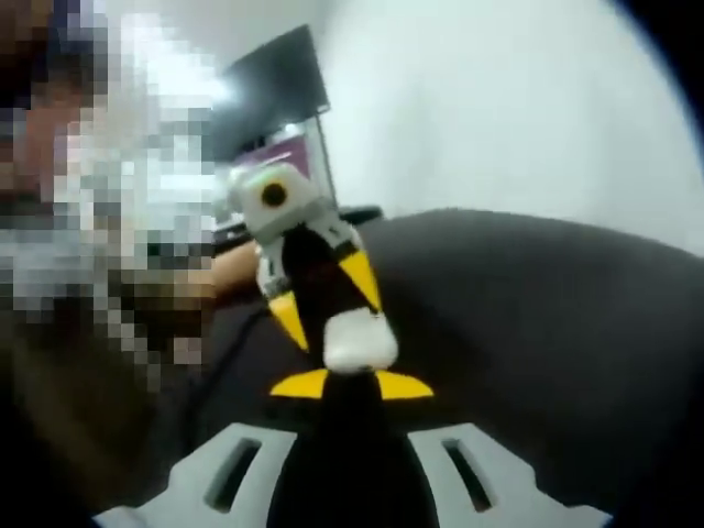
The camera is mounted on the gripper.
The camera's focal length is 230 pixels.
Q1. narrower than 3 cm, the case at (356, 342)? True or false?
A1. False.

Q2. Which one is more distant from the lens: the table at (528, 331) or the dark screen at (268, 83)?
A2. The dark screen.

